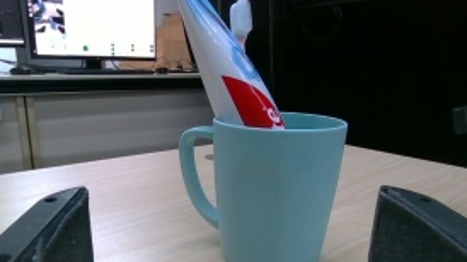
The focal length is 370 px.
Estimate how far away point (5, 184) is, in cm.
43.1
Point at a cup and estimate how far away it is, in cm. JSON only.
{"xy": [275, 164], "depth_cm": 22.5}
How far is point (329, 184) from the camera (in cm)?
23.4
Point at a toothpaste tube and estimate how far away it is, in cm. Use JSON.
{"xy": [241, 99], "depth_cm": 24.1}
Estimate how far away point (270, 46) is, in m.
1.472
